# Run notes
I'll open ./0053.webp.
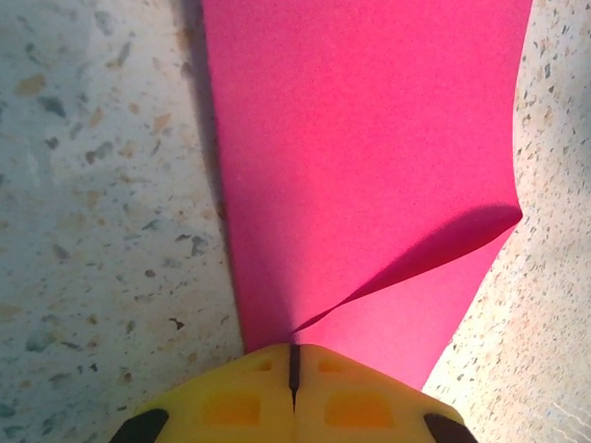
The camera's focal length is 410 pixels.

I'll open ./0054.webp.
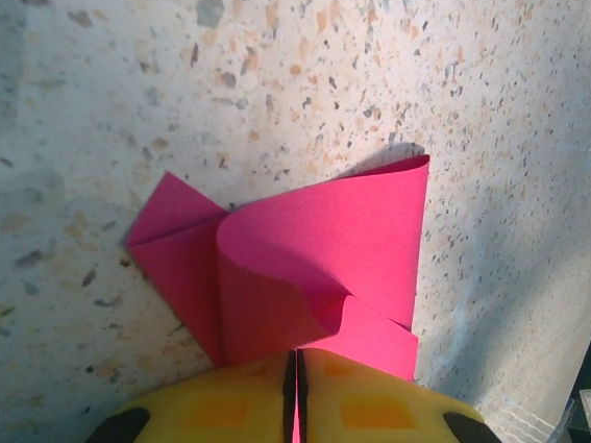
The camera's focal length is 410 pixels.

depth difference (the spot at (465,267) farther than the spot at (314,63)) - 81 millimetres.
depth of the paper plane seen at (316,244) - 88 millimetres.
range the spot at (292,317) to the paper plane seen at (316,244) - 16 millimetres.
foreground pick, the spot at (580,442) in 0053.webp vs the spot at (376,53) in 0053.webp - The spot at (376,53) in 0053.webp.
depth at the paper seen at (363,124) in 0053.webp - 85 millimetres.
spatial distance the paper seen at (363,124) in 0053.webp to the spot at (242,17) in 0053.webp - 34 millimetres.
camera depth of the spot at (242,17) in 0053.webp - 62 millimetres.
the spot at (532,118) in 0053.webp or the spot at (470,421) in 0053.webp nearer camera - The spot at (532,118) in 0053.webp.
